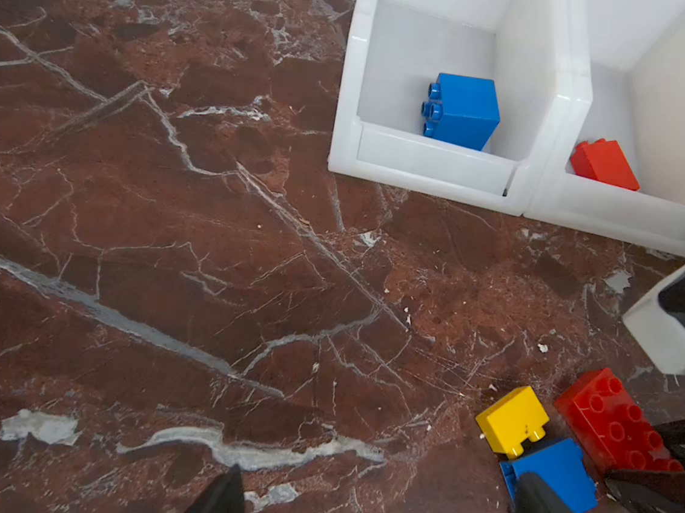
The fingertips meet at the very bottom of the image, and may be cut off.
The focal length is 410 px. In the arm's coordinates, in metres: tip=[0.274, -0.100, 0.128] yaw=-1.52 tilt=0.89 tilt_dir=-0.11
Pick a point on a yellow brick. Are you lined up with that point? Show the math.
Yellow brick: at (510, 423)
Going straight down, the gripper lands at: (323, 474)
Offset right in the picture ≈ 0.095 m
Offset up in the picture ≈ 0.022 m
Picture right, in the arm's axes = (cos(yaw), sin(yaw)) = (cos(-1.52), sin(-1.52)) = (0.051, -0.999)
Picture up, in the arm's axes = (-sin(yaw), cos(yaw)) = (0.999, 0.051)
Move = offset right × picture right + offset up × picture up = 0.095 × (0.051, -0.999) + 0.022 × (0.999, 0.051) = (0.027, -0.094) m
Target = tip + move = (0.274, -0.100) + (0.027, -0.094) = (0.301, -0.194) m
Length of the move = √(0.027² + (-0.094)²) = 0.098 m
Lined up (within 0.02 m)? 0.098 ≥ 0.02, so no
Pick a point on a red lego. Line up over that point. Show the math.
Red lego: at (619, 441)
Going straight down, the gripper lands at: (323, 474)
Offset right in the picture ≈ 0.153 m
Offset up in the picture ≈ 0.014 m
Picture right, in the arm's axes = (cos(yaw), sin(yaw)) = (cos(-1.52), sin(-1.52)) = (0.051, -0.999)
Picture up, in the arm's axes = (-sin(yaw), cos(yaw)) = (0.999, 0.051)
Move = offset right × picture right + offset up × picture up = 0.153 × (0.051, -0.999) + 0.014 × (0.999, 0.051) = (0.022, -0.152) m
Target = tip + move = (0.274, -0.100) + (0.022, -0.152) = (0.296, -0.252) m
Length of the move = √(0.022² + (-0.152)²) = 0.154 m
Lined up before moving (within 0.02 m)? 0.154 ≥ 0.02, so no
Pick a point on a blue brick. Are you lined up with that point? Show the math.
Blue brick: at (458, 111)
Going straight down, the gripper lands at: (323, 474)
Offset right in the picture ≈ 0.071 m
Offset up in the picture ≈ 0.193 m
Picture right, in the arm's axes = (cos(yaw), sin(yaw)) = (cos(-1.52), sin(-1.52)) = (0.051, -0.999)
Picture up, in the arm's axes = (-sin(yaw), cos(yaw)) = (0.999, 0.051)
Move = offset right × picture right + offset up × picture up = 0.071 × (0.051, -0.999) + 0.193 × (0.999, 0.051) = (0.196, -0.061) m
Target = tip + move = (0.274, -0.100) + (0.196, -0.061) = (0.470, -0.161) m
Length of the move = √(0.196² + (-0.061)²) = 0.205 m
Lined up (within 0.02 m)? 0.205 ≥ 0.02, so no
